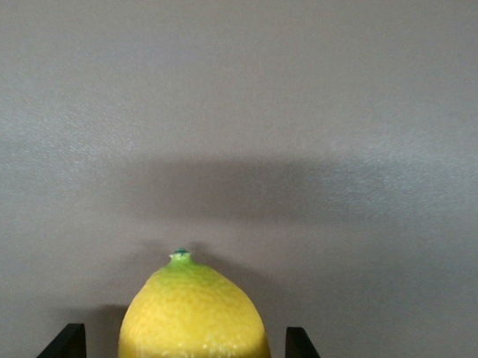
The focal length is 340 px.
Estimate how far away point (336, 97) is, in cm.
15.7
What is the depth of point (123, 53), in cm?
15.0
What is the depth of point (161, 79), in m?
0.15
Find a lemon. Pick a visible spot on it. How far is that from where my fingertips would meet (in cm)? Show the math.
Where the fingertips would meet: pixel (186, 342), depth ≈ 16.4 cm
Lemon: pixel (196, 357), depth ≈ 11.6 cm
Ahead = object depth - fingertip depth = 11.6 - 16.4 = -4.8 cm
Right of the fingertips ≈ 0.7 cm
Down from the fingertips ≈ -1.3 cm
Straight-line distance = sqrt(ahead^2 + right^2 + down^2) = sqrt((-4.8)^2 + 0.7^2 + (-1.3)^2) = 5.0 cm
